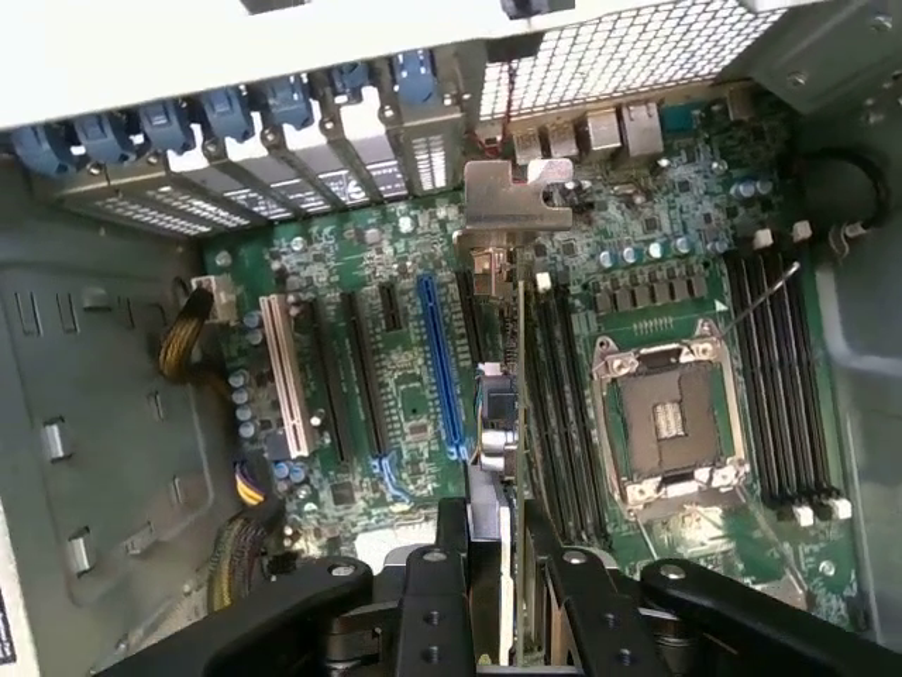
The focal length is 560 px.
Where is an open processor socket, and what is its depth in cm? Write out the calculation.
Position in the image: (670, 416)
Opposite edges: (656, 345), (683, 505)
Size in the image = sqrt((683 - 656)^2 + (505 - 345)^2) = 162 px
Physical size: about 8.6 cm
Distance = focal length * physical size / size in the image = 560 * 8.6 / 162 = 29.7 cm
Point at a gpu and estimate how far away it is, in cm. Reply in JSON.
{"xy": [493, 416], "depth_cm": 14.6}
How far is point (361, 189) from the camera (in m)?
0.261
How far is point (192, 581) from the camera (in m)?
0.245
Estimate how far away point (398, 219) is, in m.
0.296
